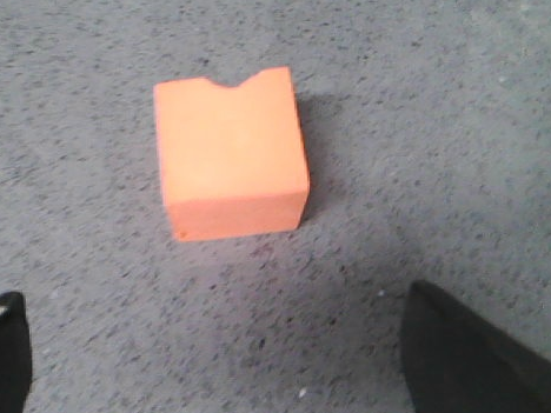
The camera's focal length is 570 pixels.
Seen from the wrist camera, the orange cube near 234,174 is offset from the fingertips by 6 mm to the right.
